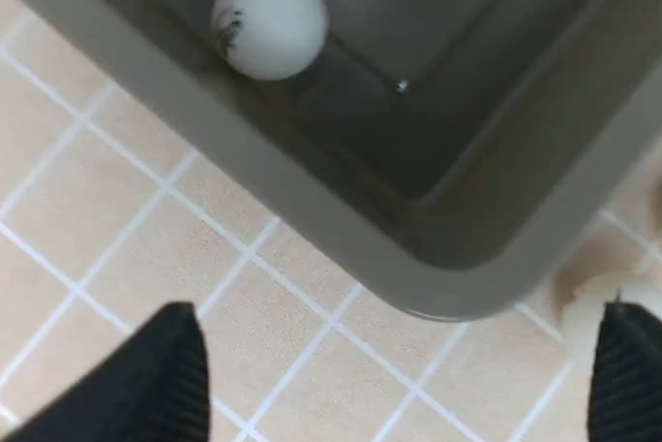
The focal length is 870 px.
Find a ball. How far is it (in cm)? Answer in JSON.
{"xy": [269, 12], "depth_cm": 29.9}
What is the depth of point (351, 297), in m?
0.325
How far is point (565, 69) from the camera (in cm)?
32.6
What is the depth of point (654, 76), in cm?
24.7
